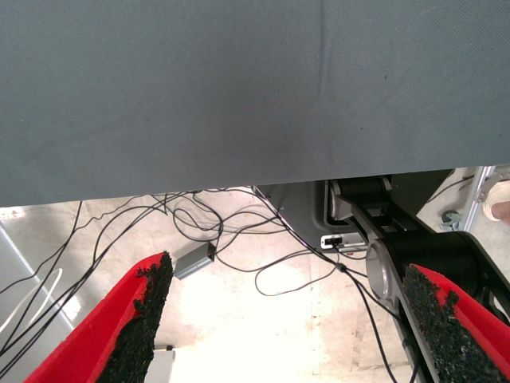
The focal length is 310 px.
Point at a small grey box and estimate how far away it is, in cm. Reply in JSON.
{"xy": [201, 257], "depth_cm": 140.5}
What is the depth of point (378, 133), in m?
0.237
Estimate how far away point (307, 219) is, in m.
0.991
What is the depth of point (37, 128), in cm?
22.4
